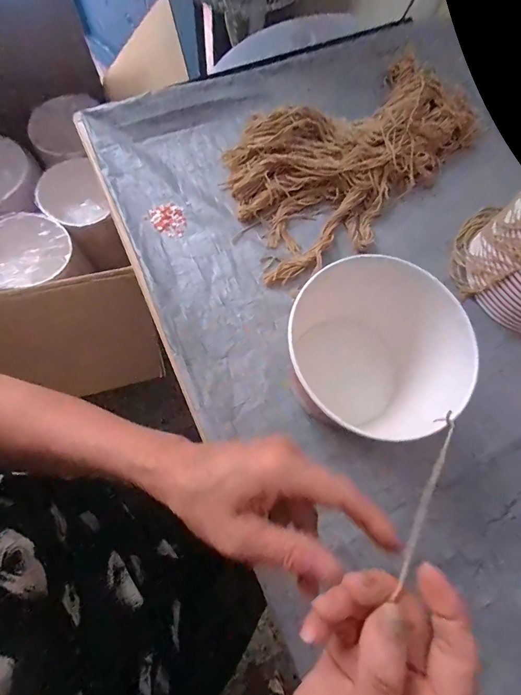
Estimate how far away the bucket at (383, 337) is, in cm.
37.0
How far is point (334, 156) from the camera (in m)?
0.480
